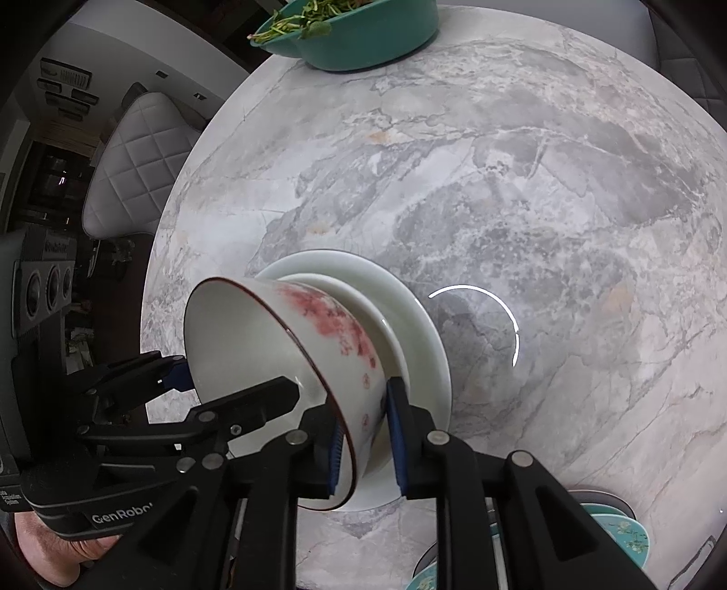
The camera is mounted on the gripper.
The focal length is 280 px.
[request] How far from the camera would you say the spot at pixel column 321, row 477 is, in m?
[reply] Close to 0.067 m.
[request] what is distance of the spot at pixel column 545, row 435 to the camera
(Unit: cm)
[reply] Roughly 15.1 cm from the viewpoint.
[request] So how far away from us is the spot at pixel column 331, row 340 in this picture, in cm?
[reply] About 10.0 cm.
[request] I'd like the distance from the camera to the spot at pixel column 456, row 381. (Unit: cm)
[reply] Estimated at 18.1 cm.
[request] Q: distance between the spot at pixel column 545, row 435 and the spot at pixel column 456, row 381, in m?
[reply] 0.079 m
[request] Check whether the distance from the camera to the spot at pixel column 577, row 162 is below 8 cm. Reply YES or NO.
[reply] NO
